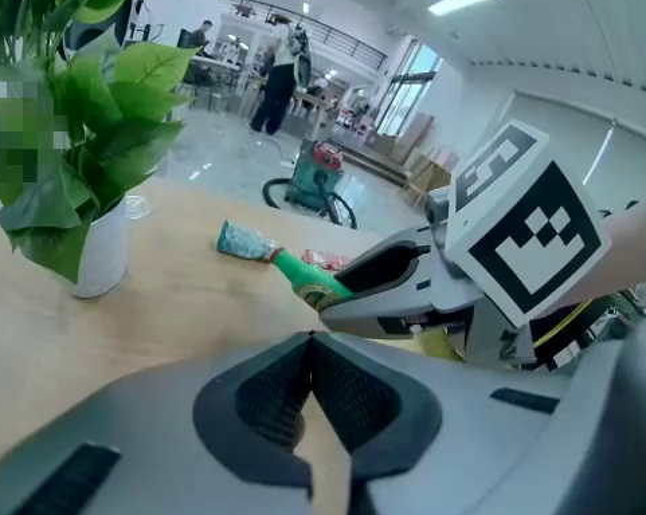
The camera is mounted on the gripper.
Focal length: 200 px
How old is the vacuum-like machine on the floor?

I can't tell its age from a photo.

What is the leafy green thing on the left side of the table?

It's a potted plant.

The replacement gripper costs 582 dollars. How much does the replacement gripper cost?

582 dollars.

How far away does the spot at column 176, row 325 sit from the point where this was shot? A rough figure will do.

It's about 0.17 metres away.

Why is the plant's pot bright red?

It isn't red; it's white.

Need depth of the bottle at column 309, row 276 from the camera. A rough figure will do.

0.19 metres or so.

